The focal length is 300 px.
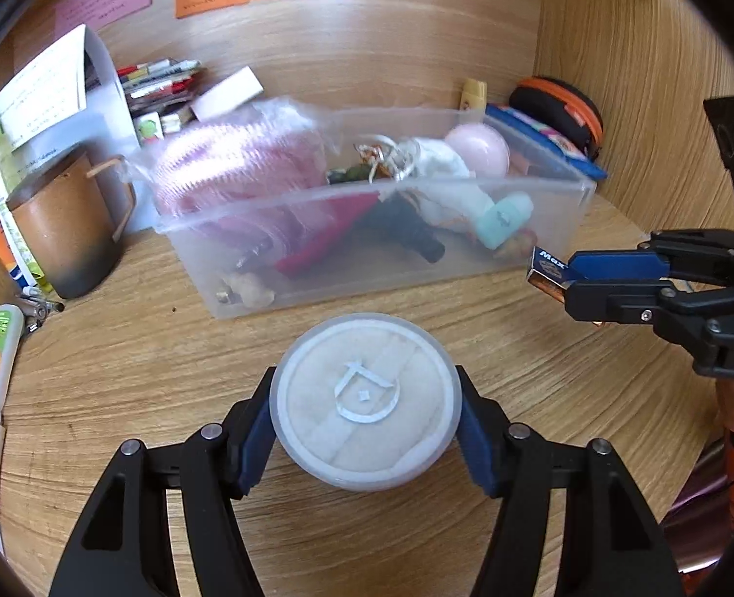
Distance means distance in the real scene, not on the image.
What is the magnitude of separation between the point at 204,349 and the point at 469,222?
0.163 m

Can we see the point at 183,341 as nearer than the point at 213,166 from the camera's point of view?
No

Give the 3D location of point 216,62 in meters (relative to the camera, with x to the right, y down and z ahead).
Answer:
(-0.175, -0.273, 0.234)

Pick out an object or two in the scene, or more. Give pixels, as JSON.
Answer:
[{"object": "clear bin", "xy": [391, 273]}]

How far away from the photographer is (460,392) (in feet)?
0.313

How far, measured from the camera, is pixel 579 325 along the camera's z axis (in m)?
0.166

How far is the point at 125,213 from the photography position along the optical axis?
19.0 cm

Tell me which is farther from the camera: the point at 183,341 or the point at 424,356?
the point at 183,341

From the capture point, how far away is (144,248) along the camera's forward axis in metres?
0.214

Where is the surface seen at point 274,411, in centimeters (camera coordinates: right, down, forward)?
(-3.0, 3.7, 9.0)

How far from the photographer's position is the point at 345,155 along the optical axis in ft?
0.843

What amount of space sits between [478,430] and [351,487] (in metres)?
0.041

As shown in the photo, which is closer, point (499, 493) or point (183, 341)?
point (499, 493)

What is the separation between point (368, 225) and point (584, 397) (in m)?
0.153

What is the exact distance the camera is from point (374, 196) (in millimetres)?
127

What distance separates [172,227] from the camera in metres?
0.108

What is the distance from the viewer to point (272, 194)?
0.114m

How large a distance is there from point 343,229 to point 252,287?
2.32 inches
